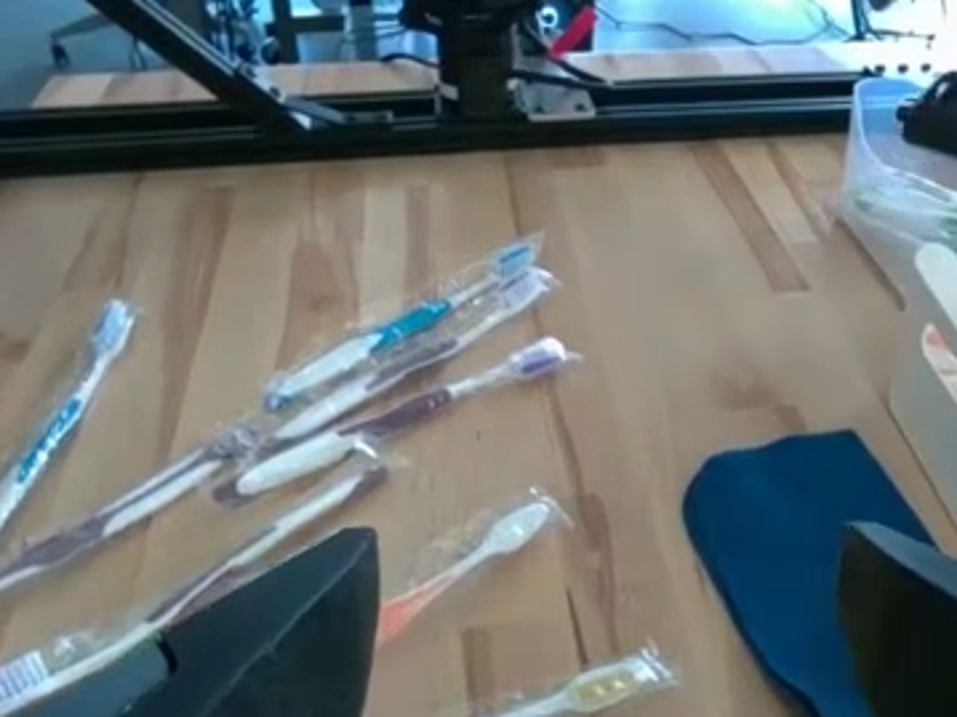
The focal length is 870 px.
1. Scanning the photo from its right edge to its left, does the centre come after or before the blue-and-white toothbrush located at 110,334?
Before.
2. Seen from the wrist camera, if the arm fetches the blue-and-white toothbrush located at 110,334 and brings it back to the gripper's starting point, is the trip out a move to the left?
Yes.
